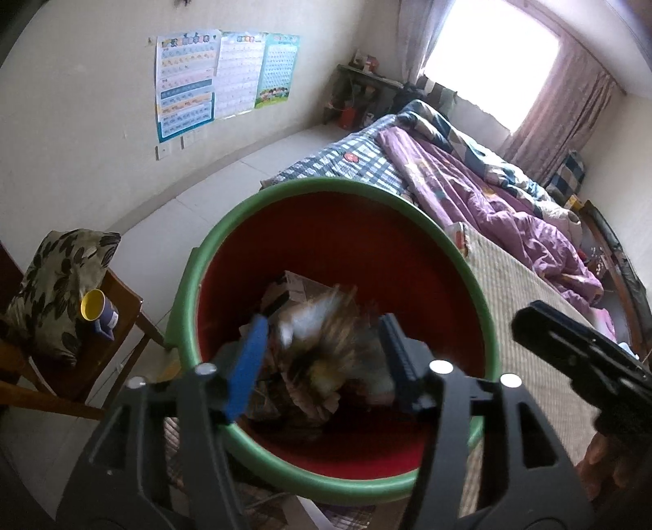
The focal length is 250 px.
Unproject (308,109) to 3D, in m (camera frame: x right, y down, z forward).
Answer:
(-0.155, -1.406, 2.128)

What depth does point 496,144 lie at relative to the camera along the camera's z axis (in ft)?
6.811

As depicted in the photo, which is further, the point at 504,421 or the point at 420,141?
the point at 420,141

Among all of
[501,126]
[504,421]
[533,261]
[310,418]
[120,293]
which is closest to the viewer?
[504,421]

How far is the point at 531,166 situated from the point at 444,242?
2.903 meters

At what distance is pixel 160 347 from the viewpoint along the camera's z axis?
0.782 metres

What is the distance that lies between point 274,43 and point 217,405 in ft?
6.106

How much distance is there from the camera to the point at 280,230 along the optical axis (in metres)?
0.218

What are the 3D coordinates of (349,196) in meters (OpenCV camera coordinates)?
(0.023, -0.053, 0.222)

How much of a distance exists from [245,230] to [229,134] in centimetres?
160.8

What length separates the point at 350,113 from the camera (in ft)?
7.891

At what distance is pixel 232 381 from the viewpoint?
70 millimetres

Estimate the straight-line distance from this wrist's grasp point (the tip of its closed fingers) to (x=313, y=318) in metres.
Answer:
0.108

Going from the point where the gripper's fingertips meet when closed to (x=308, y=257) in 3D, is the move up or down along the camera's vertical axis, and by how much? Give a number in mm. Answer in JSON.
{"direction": "up", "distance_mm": 33}

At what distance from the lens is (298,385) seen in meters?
0.224

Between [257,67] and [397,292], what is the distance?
167.5 centimetres

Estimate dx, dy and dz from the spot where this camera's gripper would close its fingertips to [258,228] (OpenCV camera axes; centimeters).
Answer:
(-5.3, -5.7, 6.4)

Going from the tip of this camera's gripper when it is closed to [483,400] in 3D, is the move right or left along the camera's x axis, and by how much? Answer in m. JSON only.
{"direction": "right", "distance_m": 0.052}

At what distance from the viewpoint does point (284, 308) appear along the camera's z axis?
0.234 meters

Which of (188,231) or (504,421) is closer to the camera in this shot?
(504,421)

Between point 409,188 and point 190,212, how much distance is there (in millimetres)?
1166

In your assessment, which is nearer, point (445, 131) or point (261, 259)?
point (261, 259)

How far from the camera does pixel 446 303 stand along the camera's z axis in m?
0.224

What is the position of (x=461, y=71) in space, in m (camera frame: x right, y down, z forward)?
(1.431, -1.932, 1.794)

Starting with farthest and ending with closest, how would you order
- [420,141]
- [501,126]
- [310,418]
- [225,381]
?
[501,126] > [420,141] > [310,418] > [225,381]

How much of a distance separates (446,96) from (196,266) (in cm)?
284.7

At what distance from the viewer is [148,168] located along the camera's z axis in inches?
40.35
